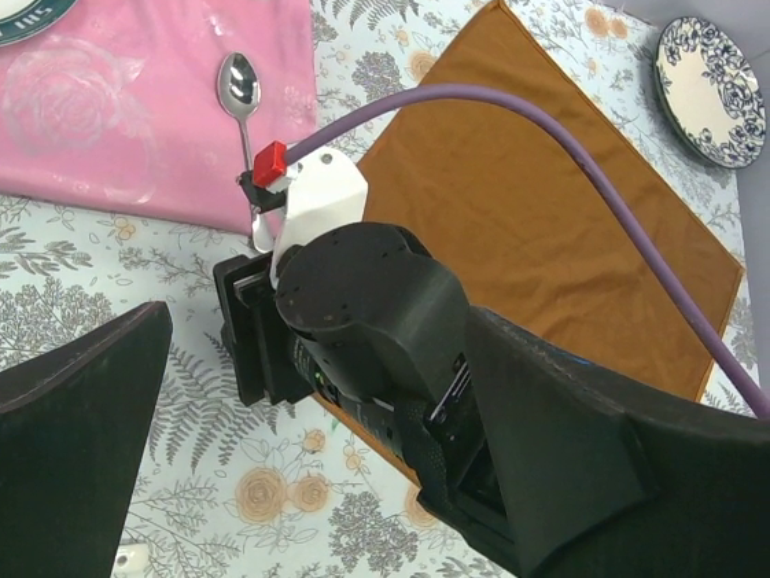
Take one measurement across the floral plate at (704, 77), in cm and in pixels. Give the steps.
Physical span ≈ 21.6 cm
Edge pixels: (673, 21), (746, 165)
Apparent span = sqrt((746 - 673)^2 + (165 - 21)^2) = 161 px
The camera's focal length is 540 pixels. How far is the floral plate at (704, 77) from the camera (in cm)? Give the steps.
Depth = focal length * physical span / apparent span = 540 * 21.6 / 161 = 72.4 cm
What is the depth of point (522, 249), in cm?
55.1
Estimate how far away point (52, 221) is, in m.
0.386
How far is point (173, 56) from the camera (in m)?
0.439
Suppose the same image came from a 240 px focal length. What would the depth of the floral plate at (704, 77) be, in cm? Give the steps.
Depth = focal length * physical span / apparent span = 240 * 21.6 / 161 = 32.2 cm
